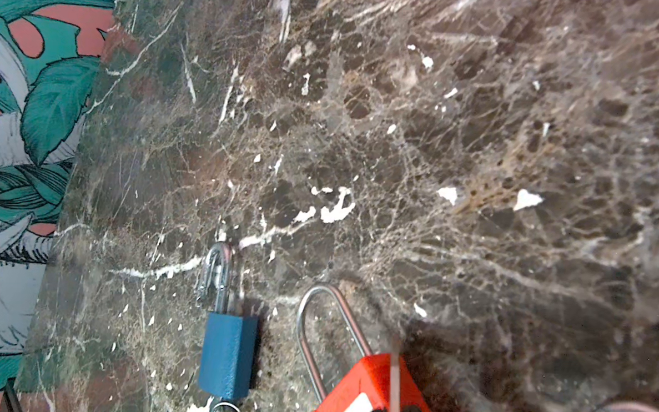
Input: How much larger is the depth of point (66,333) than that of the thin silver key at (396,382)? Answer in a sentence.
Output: With the thin silver key at (396,382) set to zero depth, point (66,333) sits at 339 millimetres.
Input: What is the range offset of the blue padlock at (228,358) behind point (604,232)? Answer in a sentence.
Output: From the camera, the blue padlock at (228,358) is more distant than point (604,232) by 94 millimetres.
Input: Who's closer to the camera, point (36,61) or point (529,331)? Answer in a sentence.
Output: Comparing point (36,61) and point (529,331), the smaller distance from the camera belongs to point (529,331).
